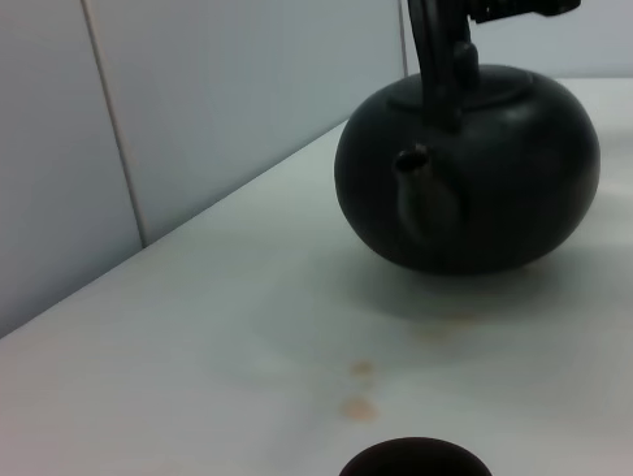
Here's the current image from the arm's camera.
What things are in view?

Dark teapot, dark rounded object at the bottom edge, white stained surface, pale panelled wall

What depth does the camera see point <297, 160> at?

26 inches

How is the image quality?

Soft and slightly blurry, with fairly even light

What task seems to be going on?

A dark teapot seems to be being lifted or moved above a white surface, perhaps to pour.

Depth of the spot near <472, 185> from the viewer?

14 inches

